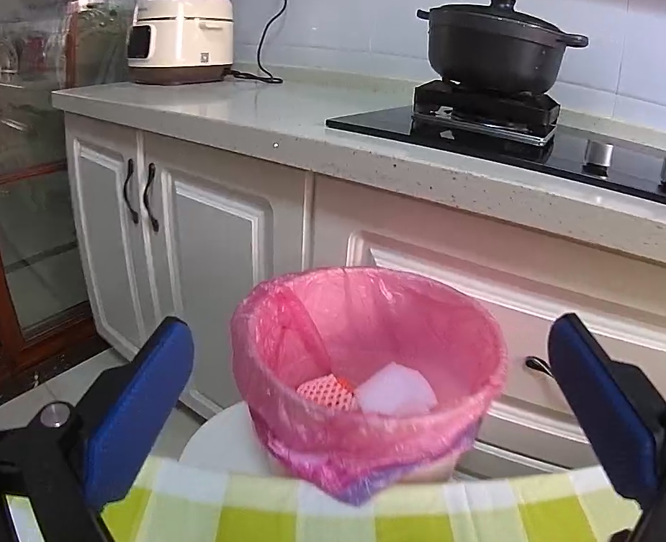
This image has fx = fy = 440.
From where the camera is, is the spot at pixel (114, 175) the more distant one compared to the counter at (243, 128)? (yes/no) Yes
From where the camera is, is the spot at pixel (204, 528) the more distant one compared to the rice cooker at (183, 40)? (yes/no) No
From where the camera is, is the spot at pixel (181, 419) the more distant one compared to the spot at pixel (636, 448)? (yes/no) Yes
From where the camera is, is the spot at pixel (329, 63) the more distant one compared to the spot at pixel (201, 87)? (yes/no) Yes
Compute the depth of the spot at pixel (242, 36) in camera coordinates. ~1202 mm
